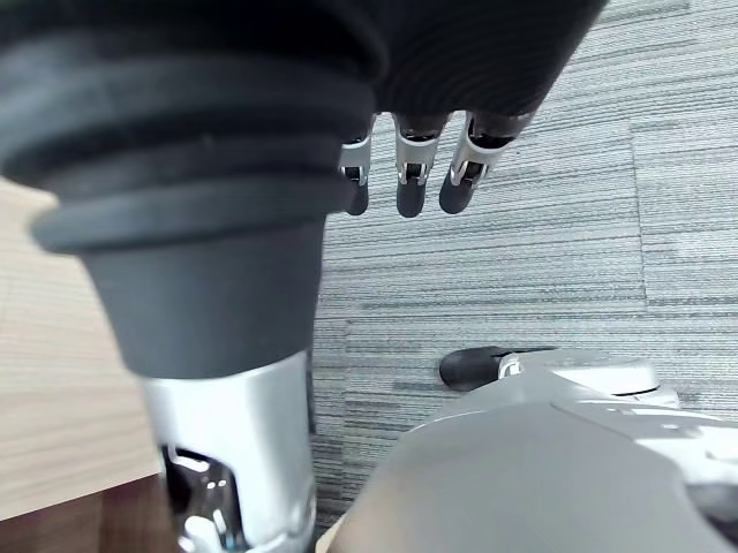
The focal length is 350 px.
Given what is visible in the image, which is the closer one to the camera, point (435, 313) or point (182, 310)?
point (182, 310)

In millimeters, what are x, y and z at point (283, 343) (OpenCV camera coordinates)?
(-13, 9, 60)

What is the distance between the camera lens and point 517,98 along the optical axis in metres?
0.078

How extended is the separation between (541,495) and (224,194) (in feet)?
0.330

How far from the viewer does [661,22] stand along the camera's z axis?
59.2 centimetres

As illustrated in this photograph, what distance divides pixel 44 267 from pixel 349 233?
495mm

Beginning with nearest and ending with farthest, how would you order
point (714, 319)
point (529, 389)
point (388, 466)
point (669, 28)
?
point (388, 466) < point (529, 389) < point (714, 319) < point (669, 28)

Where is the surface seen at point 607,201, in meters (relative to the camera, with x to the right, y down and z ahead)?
(0.408, -0.147, 0.568)

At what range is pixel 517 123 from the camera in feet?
0.315

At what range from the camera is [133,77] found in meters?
0.040

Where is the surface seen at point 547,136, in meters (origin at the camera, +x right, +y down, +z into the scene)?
(0.336, -0.276, 0.618)

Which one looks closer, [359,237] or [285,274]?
[285,274]

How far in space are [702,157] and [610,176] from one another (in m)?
0.134

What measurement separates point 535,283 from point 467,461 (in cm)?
54.3

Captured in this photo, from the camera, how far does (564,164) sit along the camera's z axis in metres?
0.601

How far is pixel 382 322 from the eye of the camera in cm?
65.1

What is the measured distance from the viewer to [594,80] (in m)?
0.610

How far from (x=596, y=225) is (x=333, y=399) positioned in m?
0.544

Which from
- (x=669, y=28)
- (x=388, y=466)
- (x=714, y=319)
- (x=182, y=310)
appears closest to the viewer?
(x=182, y=310)

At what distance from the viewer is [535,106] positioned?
0.277 feet

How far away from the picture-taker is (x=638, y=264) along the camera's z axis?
21.18 inches

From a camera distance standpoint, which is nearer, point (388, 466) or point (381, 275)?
point (388, 466)

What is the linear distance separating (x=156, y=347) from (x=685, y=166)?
2.508 ft
